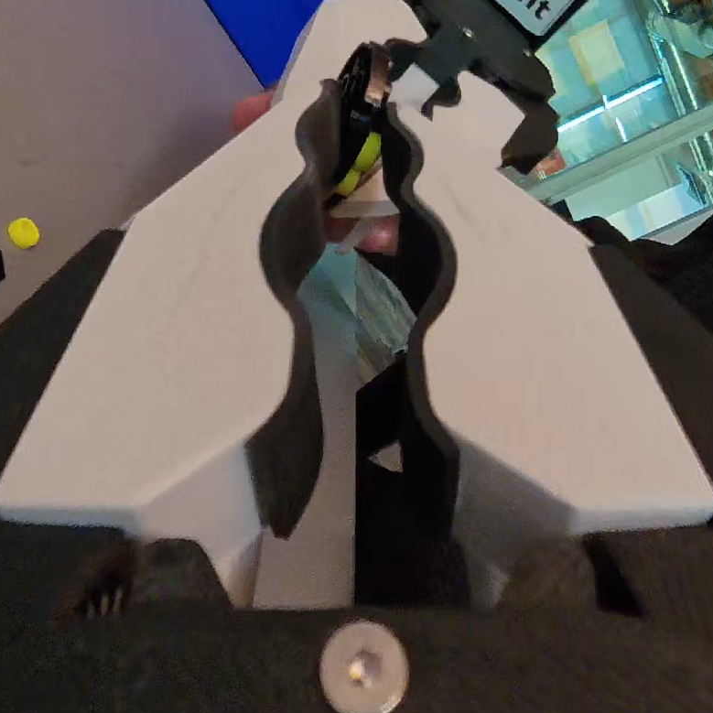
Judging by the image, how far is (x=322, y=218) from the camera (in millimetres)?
99

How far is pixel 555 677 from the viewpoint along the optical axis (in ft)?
0.186

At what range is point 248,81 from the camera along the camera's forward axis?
17.44 inches

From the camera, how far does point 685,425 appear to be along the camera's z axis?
0.075 m

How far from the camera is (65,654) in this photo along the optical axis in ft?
0.191

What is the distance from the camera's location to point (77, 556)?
68 mm

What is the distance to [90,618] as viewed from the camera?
60 millimetres
